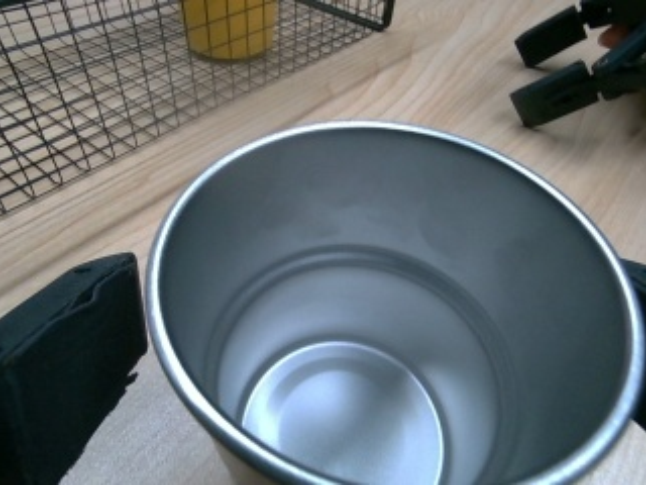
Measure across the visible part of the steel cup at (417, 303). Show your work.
True size ≈ 7.0 cm
Opposite edges: (146, 303), (638, 303)
Size in pixels = 638 - 146 = 492 px
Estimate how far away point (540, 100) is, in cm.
24.3
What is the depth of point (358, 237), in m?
0.116
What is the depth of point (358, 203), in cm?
11.0
